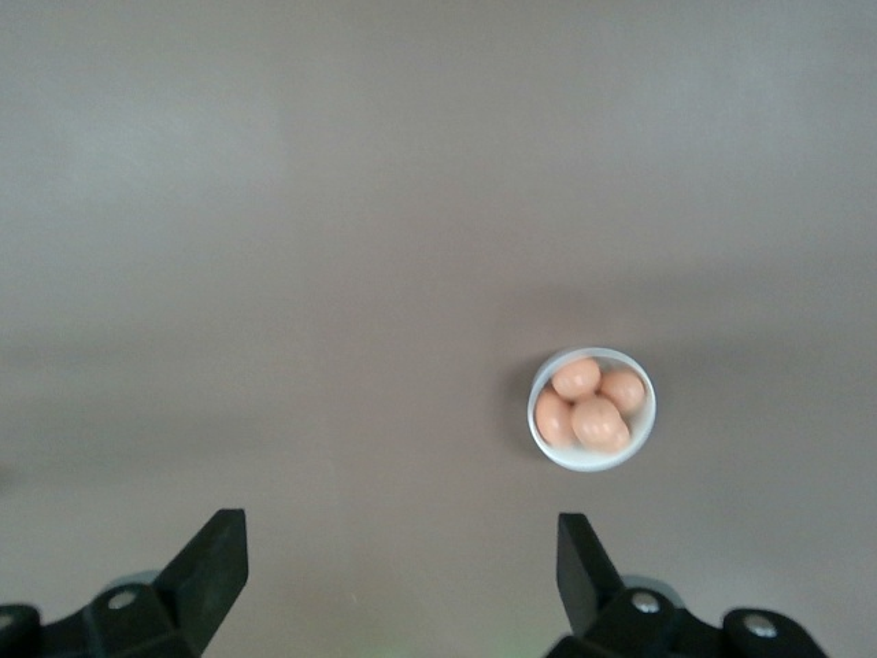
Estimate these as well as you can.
If the camera image were accidentally flipped horizontally twice, which side of the gripper would the orange-brown egg located at x=577, y=380 be on, left or right? Format: JSON
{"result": "right"}
If this photo were flipped left-to-right, on which side would the bowl located at x=577, y=458 appear, left or right? Format: JSON
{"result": "left"}
